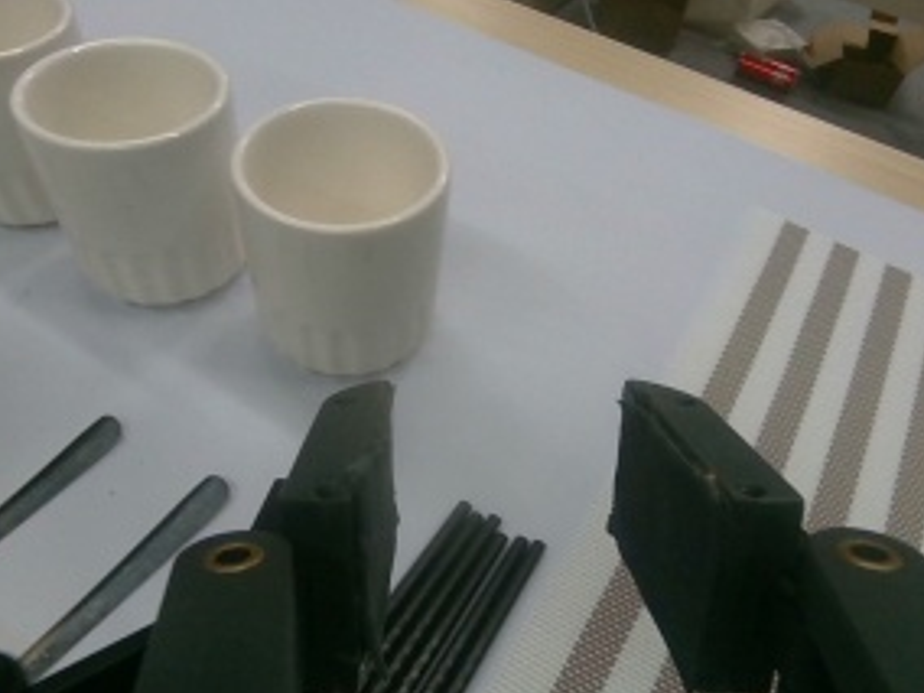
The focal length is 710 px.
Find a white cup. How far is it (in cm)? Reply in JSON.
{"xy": [125, 102], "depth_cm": 23.8}
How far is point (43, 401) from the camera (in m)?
0.224
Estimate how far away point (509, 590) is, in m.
0.196
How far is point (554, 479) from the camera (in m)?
0.223
